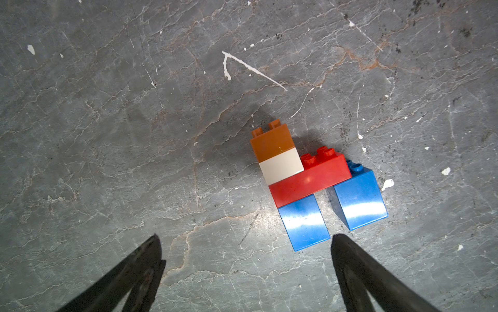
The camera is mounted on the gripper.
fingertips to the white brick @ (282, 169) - Right by 1.0 inches, then up by 0.5 inches, then forward by 2.2 inches
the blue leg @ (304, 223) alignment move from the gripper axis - Right by 1.8 inches, then down by 1.0 inches
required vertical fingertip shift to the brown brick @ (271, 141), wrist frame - Up by 1.3 inches
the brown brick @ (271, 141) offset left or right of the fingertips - Right by 0.7 inches
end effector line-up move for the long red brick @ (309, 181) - Right by 1.9 inches, then up by 0.2 inches
